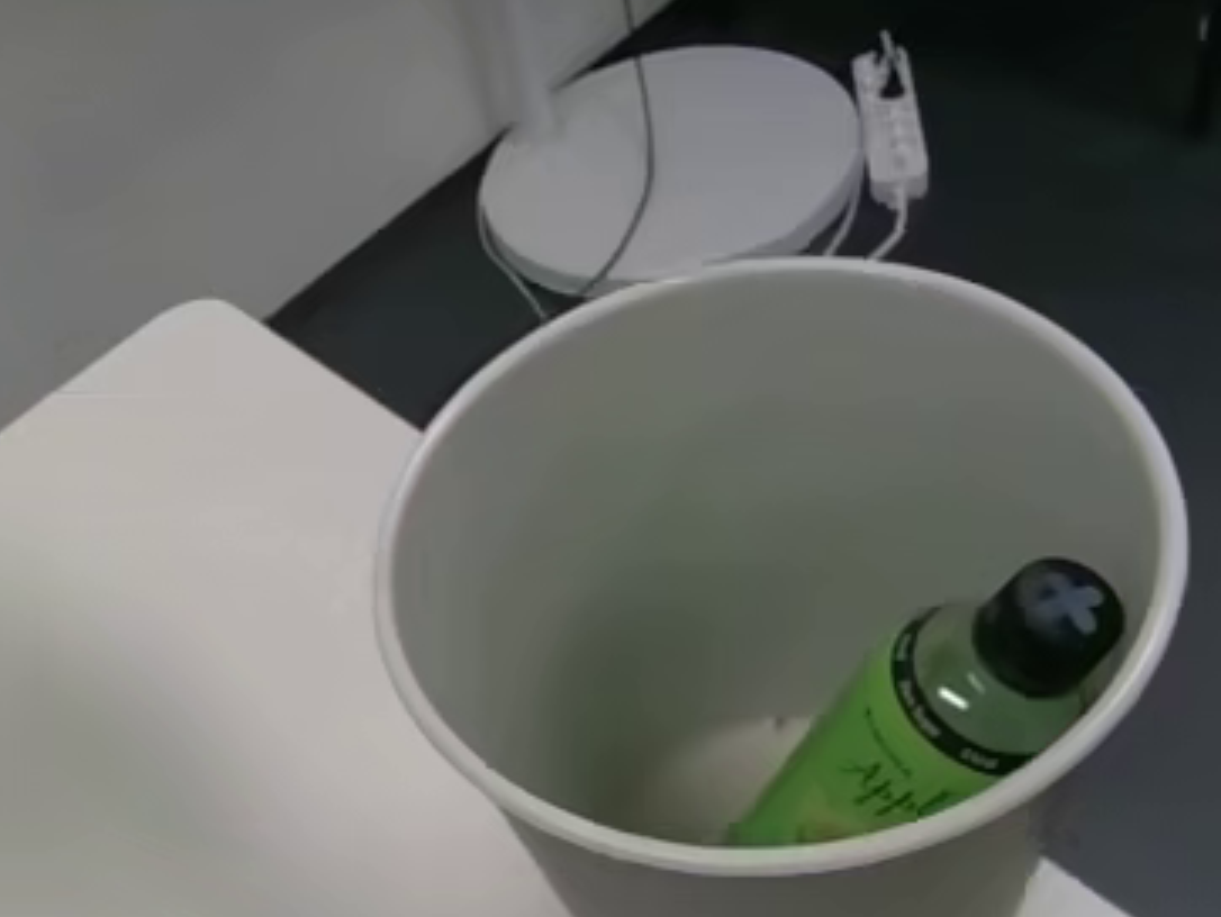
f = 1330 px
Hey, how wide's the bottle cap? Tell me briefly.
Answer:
Something like 3.4 centimetres.
